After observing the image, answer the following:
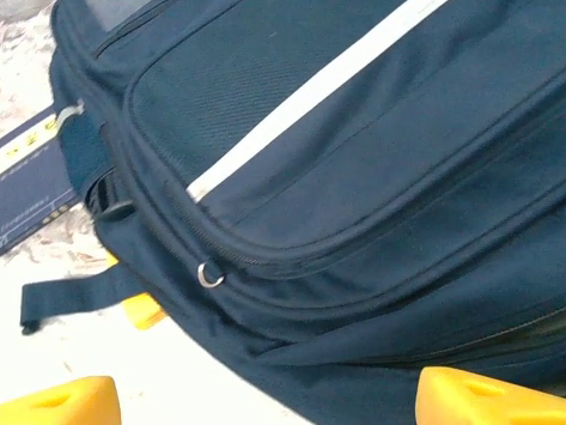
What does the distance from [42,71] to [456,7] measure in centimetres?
48.4

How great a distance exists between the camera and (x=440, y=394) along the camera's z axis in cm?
8.3

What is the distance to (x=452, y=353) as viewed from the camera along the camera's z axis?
179mm

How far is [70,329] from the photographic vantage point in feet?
1.024

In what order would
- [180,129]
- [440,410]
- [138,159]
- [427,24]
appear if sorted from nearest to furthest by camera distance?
[440,410]
[427,24]
[180,129]
[138,159]

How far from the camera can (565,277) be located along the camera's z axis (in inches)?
6.44

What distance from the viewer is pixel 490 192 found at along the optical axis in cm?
17.6

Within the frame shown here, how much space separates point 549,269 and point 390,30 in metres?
0.113

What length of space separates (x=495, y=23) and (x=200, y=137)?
134mm

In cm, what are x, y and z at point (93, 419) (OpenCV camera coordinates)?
(-3.4, 3.7, 8.1)

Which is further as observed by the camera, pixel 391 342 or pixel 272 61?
pixel 272 61

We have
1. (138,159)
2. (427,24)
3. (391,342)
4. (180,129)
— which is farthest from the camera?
(138,159)

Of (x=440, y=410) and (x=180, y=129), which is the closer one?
(x=440, y=410)

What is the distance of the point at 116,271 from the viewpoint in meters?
0.296

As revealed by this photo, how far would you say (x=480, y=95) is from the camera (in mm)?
183

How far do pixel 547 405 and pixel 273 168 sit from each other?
140 millimetres

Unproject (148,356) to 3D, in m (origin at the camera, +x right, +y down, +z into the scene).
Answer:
(-0.082, 0.088, 0.280)

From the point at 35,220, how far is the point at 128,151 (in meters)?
0.169

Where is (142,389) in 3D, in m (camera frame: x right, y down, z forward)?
(-0.083, 0.104, 0.269)

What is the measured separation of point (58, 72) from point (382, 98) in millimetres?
285

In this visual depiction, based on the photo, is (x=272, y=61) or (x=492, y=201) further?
(x=272, y=61)

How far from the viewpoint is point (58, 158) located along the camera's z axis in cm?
40.1

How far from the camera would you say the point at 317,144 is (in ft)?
0.644
